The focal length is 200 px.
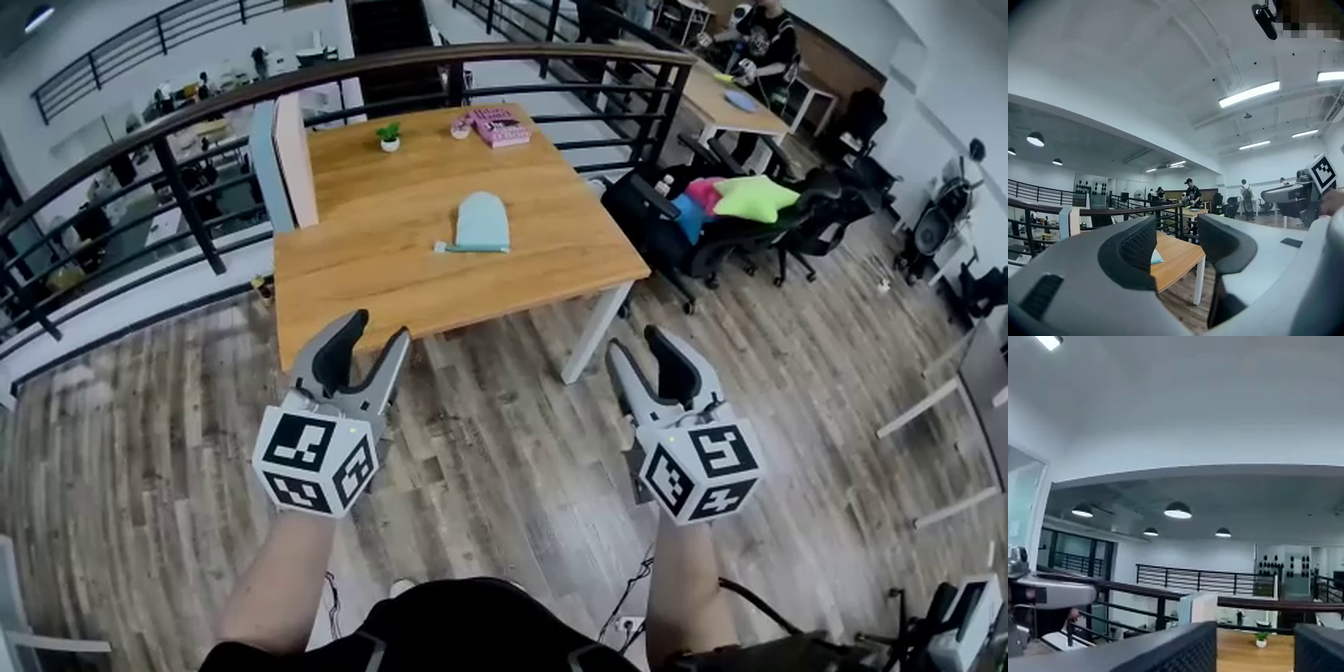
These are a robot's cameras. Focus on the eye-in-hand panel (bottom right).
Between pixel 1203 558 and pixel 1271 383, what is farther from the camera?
pixel 1203 558

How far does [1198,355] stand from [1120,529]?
4.632 m

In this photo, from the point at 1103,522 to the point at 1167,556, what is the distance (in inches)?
102.34

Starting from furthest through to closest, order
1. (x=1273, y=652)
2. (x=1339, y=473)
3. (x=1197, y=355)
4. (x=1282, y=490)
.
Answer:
(x=1282, y=490), (x=1197, y=355), (x=1339, y=473), (x=1273, y=652)

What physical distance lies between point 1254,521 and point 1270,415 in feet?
14.750

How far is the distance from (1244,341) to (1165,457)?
1697 mm

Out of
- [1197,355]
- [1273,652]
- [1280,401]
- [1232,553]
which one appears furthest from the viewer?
[1232,553]

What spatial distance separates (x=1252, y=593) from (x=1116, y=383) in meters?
6.137

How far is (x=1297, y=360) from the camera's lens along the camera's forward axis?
5.494 feet

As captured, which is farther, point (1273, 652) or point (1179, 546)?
point (1179, 546)

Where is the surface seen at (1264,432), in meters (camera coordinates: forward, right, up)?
(1.605, 0.735, 0.660)

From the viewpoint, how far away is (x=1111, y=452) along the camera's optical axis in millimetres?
2411

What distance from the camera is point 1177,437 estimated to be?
2.012m

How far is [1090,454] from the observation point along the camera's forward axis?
2.600 meters

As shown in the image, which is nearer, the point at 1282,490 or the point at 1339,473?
the point at 1339,473

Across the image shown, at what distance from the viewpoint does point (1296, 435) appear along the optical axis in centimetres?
145.8

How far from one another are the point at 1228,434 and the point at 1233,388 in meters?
0.606

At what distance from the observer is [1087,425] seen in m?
2.843

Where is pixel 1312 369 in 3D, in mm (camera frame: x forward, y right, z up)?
(1590, 1299, 1548)

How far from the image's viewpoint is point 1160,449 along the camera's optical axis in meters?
2.056

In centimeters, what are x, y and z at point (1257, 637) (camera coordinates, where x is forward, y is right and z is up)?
(92.7, 41.4, -78.3)

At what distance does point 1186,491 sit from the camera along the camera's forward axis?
538.3 centimetres

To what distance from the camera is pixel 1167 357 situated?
7.866 feet
